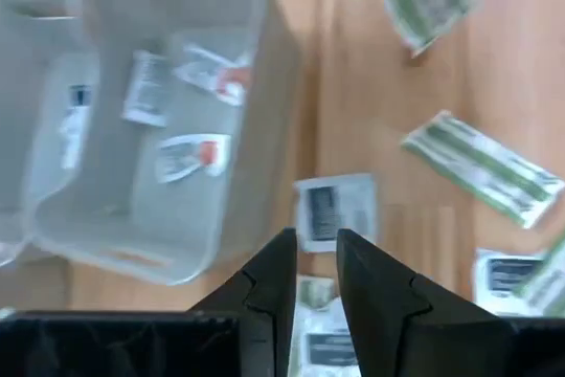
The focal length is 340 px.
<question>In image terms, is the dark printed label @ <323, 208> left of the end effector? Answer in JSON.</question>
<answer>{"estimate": false}</answer>
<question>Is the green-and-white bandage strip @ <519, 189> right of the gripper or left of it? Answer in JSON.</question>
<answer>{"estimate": "right"}</answer>
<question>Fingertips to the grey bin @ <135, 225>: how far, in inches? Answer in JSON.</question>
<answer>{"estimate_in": 8}</answer>
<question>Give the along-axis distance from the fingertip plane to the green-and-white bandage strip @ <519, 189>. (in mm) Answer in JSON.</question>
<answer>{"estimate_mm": 90}</answer>
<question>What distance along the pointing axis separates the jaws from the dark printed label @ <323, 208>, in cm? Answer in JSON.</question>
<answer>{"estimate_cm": 12}</answer>
